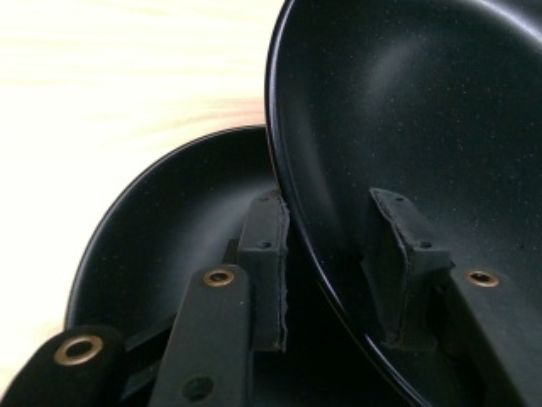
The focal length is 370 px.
<question>Does this frame include the raised plate? Yes or no?</question>
<answer>yes</answer>
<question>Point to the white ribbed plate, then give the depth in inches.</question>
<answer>not in this picture</answer>
